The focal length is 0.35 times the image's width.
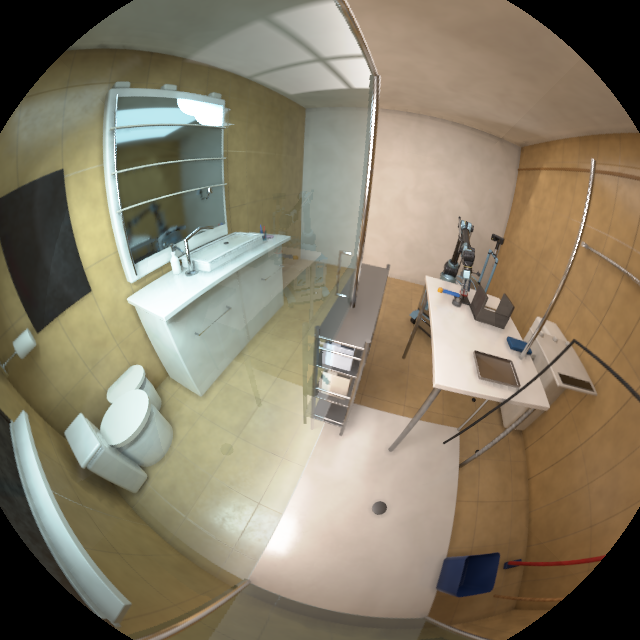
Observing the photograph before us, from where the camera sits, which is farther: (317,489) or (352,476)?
(352,476)

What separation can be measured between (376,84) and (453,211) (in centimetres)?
281.1

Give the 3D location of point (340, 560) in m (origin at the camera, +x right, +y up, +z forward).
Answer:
(0.110, -1.288, 0.689)

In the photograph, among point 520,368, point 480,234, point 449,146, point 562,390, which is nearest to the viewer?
point 520,368

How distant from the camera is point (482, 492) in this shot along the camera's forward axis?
0.949 meters

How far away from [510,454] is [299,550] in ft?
5.754

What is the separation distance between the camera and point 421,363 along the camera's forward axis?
2015 millimetres

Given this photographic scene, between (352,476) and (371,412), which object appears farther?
(371,412)

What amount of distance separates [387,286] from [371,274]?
1959 mm

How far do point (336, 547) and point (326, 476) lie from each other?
469mm

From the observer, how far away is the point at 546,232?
1362mm

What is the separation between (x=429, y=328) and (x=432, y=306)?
114.9cm

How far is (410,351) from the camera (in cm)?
214.9

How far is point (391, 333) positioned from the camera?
7.777ft

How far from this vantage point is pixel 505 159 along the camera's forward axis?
1.774m

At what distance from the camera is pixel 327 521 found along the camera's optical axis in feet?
2.929

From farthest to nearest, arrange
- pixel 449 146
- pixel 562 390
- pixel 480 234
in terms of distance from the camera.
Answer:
1. pixel 480 234
2. pixel 449 146
3. pixel 562 390

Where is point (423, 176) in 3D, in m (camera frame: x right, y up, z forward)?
(1.469, 2.036, 2.476)

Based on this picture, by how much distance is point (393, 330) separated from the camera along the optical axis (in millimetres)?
2415

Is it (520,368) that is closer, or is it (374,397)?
(520,368)

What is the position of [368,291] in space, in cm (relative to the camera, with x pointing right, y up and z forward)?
(27.8, 16.3, 125.3)

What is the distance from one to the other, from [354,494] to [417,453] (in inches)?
20.48

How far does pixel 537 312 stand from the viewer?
1.517m
